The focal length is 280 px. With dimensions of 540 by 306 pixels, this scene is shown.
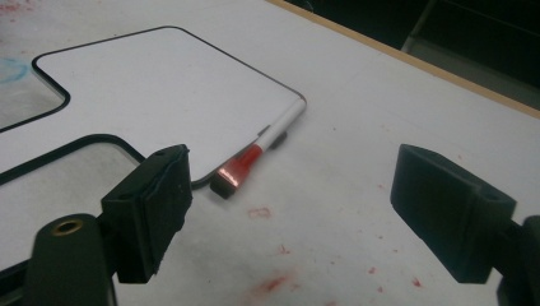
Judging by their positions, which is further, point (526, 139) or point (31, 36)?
point (526, 139)

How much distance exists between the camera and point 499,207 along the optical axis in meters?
0.065

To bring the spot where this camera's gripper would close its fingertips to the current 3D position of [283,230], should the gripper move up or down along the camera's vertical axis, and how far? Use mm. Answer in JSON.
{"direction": "down", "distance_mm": 41}

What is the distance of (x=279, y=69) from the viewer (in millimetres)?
315

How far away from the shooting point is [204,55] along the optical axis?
30.0 centimetres

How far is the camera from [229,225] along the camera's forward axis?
0.168 metres

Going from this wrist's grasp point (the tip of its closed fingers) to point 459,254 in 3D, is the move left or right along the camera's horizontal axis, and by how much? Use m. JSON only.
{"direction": "right", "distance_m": 0.041}

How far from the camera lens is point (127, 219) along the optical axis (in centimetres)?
6.4

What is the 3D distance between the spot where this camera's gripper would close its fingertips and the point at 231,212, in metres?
0.076

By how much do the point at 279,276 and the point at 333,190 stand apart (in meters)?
0.076

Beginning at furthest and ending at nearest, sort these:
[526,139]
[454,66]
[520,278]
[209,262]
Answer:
[454,66]
[526,139]
[209,262]
[520,278]

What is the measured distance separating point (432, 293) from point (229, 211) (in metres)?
0.129

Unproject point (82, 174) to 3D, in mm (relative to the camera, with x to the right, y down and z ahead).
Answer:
(-118, 13, 173)

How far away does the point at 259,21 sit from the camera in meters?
0.409

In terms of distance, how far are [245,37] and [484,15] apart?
4.807ft

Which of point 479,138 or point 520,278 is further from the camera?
point 479,138

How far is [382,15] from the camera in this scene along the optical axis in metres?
1.496

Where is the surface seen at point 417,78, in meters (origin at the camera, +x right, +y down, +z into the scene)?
(0.198, -0.100, 0.369)

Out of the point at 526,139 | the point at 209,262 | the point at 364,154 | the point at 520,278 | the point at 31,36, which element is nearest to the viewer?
the point at 520,278

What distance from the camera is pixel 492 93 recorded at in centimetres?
42.4

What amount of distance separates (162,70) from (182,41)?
0.070 metres

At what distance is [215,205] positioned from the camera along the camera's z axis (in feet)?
0.575

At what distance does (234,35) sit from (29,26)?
8.51 inches

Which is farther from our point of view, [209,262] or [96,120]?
[96,120]

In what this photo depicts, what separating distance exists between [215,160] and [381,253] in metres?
0.125

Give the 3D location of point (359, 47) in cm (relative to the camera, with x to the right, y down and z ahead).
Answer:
(13.3, -15.5, 40.8)

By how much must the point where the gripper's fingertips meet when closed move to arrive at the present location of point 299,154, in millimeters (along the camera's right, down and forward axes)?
(16, -5, 110)
